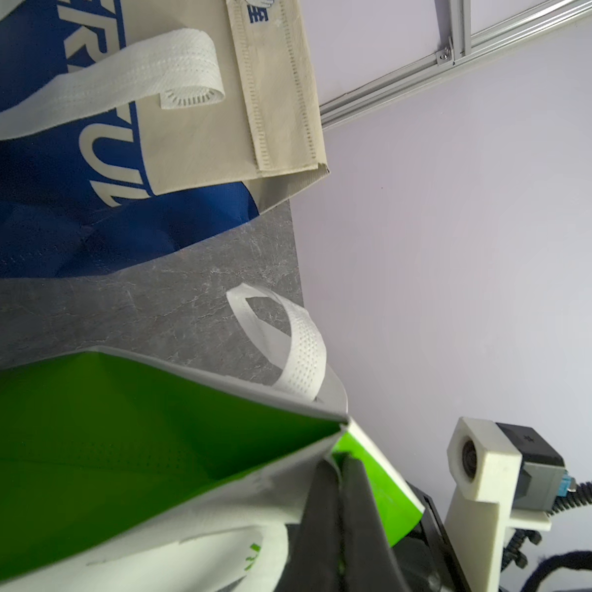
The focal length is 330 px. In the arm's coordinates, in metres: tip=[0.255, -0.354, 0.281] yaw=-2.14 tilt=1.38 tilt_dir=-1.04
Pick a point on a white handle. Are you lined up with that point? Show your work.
White handle: at (169, 64)
Going straight down, the gripper lands at: (330, 480)
Gap right in the image ~ -0.064 m
Gap up in the image ~ 0.149 m
Image right, in the arm's axes = (cos(yaw), sin(yaw)) = (cos(-2.14), sin(-2.14)) = (-0.539, -0.842)
Image up, in the arm's axes = (-sin(yaw), cos(yaw)) = (0.842, -0.539)
Move = gap right * image right + gap up * image up = -0.064 * (-0.539, -0.842) + 0.149 * (0.842, -0.539) = (0.160, -0.026) m
New position = tip + move = (0.255, -0.354) + (0.160, -0.026) = (0.415, -0.380) m
Length of the move = sqrt(0.160**2 + (-0.026)**2) = 0.162 m
Lined up (within 0.02 m)? 0.162 >= 0.02, so no
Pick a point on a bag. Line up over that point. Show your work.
Bag: at (140, 130)
Going straight down, the gripper lands at: (330, 480)
Gap right in the image ~ -0.050 m
Gap up in the image ~ 0.140 m
Image right, in the arm's axes = (cos(yaw), sin(yaw)) = (cos(-2.14), sin(-2.14)) = (-0.539, -0.842)
Image up, in the arm's axes = (-sin(yaw), cos(yaw)) = (0.842, -0.539)
Move = gap right * image right + gap up * image up = -0.050 * (-0.539, -0.842) + 0.140 * (0.842, -0.539) = (0.145, -0.033) m
New position = tip + move = (0.255, -0.354) + (0.145, -0.033) = (0.400, -0.387) m
Length of the move = sqrt(0.145**2 + (-0.033)**2) = 0.149 m
Lined up before moving (within 0.02 m)? 0.149 >= 0.02, so no
